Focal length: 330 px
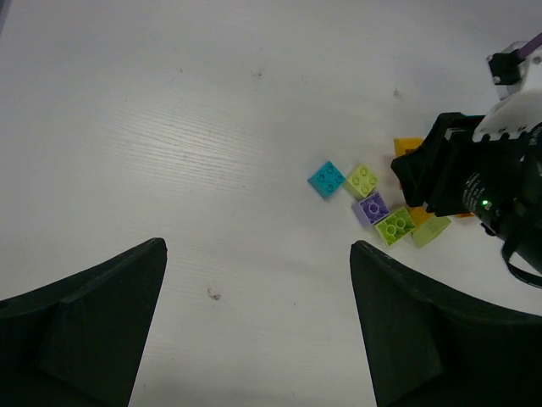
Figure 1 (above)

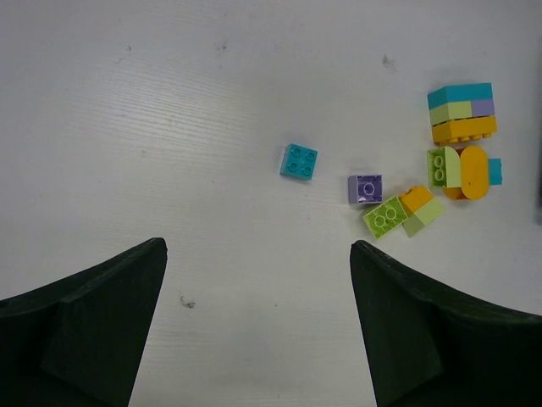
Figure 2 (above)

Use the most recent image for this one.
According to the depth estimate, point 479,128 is 379 mm from the camera.
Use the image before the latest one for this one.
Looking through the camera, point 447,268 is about 434 mm away.
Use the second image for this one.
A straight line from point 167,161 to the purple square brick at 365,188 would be 215 mm long.
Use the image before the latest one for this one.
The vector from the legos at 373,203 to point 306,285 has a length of 128 mm.
